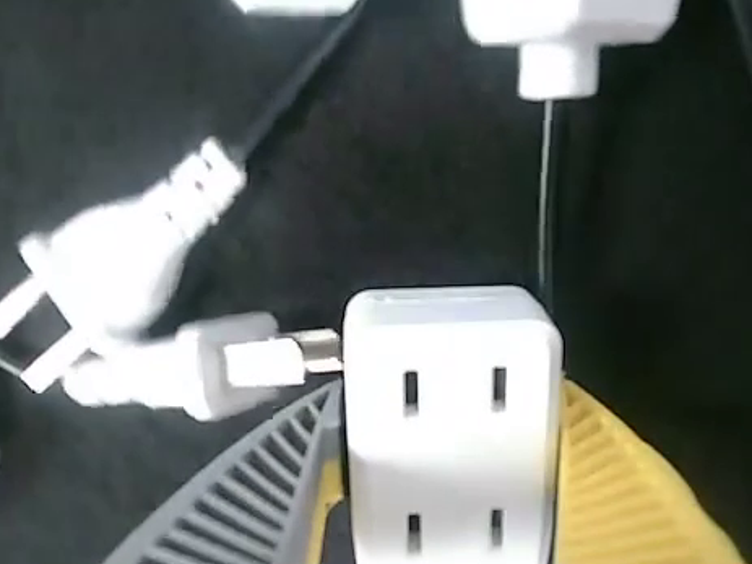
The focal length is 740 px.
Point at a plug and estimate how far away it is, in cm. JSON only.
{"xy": [452, 371], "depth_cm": 10.3}
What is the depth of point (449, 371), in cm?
10.3
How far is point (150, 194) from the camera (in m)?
0.136
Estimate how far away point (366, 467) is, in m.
0.107
